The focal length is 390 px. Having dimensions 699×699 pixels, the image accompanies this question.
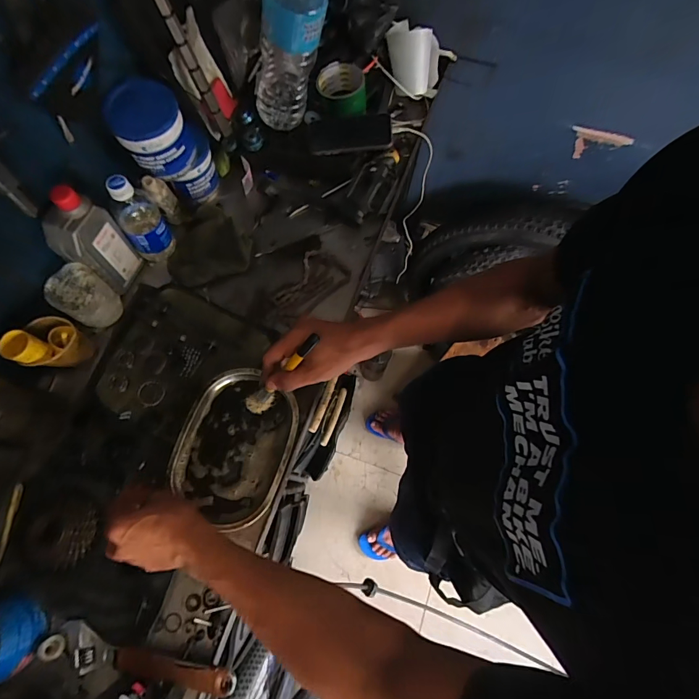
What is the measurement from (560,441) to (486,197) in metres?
1.13

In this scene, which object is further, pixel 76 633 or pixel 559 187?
pixel 559 187

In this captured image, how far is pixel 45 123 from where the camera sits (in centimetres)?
49.9

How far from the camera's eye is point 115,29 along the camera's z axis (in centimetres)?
52.5

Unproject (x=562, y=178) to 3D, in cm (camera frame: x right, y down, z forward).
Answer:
(55.2, -44.2, 101.0)

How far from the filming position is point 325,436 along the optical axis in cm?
89.7

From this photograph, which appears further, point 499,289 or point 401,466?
point 401,466

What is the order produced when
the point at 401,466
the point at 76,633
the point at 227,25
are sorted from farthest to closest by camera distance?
the point at 401,466
the point at 227,25
the point at 76,633

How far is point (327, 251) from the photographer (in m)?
0.69

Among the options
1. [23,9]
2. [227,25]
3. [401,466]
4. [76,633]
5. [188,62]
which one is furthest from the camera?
[401,466]

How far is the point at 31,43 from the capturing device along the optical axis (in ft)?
1.42

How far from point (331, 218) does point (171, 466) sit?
479 millimetres

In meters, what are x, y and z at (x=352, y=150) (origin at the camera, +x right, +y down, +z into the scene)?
(0.005, -0.350, 0.688)

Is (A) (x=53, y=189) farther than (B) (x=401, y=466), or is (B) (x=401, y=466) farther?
(B) (x=401, y=466)

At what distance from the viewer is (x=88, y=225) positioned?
1.786ft

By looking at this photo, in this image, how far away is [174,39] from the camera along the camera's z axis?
0.56 meters

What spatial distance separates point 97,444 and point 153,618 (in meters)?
0.25

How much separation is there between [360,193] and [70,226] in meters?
0.45

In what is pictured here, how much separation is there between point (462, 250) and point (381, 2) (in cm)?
62.7

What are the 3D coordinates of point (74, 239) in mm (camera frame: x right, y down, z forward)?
(-374, -150, 531)

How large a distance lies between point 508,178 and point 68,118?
3.561ft

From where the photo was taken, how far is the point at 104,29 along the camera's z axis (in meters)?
0.51

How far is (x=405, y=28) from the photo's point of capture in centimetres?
77.7
